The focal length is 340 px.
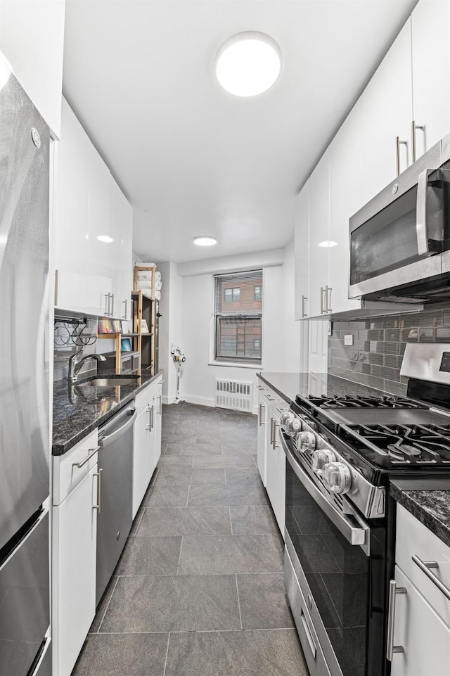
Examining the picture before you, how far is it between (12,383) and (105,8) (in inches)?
58.7

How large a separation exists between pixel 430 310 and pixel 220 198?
2.26 m

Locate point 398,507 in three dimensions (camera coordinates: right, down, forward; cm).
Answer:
(37, 36, 72)

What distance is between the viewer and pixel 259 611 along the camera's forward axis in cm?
153

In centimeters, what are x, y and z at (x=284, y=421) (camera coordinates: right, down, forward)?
(27, 38, 154)

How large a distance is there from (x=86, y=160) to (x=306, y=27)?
1349 millimetres

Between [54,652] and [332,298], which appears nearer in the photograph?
[54,652]

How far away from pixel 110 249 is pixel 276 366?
3.40 m

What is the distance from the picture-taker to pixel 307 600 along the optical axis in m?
1.20

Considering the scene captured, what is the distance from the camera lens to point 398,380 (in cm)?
181

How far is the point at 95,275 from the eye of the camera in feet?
7.16

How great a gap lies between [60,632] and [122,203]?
2.79m

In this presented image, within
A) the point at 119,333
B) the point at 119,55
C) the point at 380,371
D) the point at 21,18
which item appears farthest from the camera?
the point at 119,333

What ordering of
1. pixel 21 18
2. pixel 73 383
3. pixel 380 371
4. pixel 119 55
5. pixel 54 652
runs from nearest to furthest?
pixel 21 18
pixel 54 652
pixel 119 55
pixel 380 371
pixel 73 383

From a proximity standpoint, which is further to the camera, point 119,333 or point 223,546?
point 119,333

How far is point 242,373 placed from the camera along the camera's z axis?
5562 millimetres

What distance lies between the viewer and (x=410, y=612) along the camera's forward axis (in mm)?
665

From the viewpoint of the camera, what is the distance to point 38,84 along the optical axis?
95cm

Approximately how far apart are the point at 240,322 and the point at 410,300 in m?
4.22

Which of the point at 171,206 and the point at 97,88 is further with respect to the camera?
the point at 171,206

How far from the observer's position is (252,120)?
79.5 inches

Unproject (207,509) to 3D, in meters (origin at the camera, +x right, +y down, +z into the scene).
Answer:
(-0.13, 1.24, 2.45)

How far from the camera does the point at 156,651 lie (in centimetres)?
132
